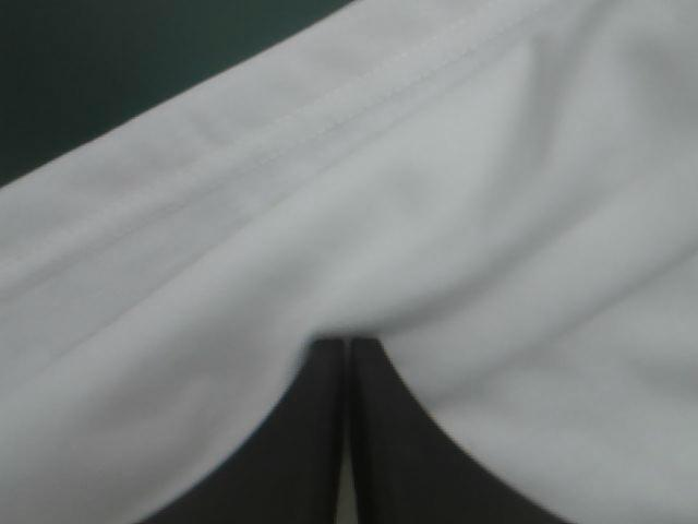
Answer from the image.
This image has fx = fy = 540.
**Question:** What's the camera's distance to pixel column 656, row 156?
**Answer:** Somewhere near 0.13m.

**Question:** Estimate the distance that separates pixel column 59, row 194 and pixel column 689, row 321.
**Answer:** About 0.15m.

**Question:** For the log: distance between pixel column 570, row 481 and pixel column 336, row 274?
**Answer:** They're about 0.08m apart.

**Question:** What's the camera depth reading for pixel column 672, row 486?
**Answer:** I'd estimate 0.13m.

